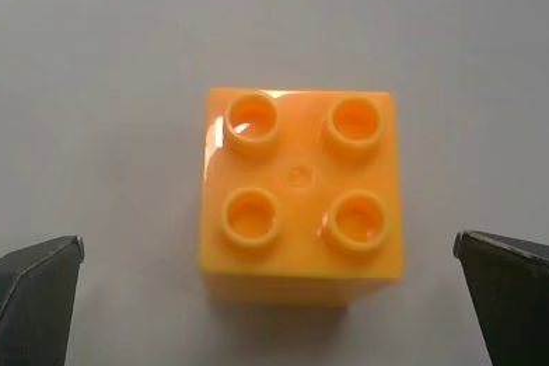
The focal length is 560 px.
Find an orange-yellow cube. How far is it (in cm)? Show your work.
Pixel: (301, 197)
Endpoints: (201, 197), (400, 200)
Apparent size = √((400 - 201)² + (200 - 197)²) = 199 px
Physical size ≈ 3.3 cm
Depth = focal length × physical size / apparent size = 560 × 3.3 / 199 = 9.3 cm
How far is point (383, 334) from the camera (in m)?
0.109
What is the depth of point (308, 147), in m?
0.096
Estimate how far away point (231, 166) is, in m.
0.096
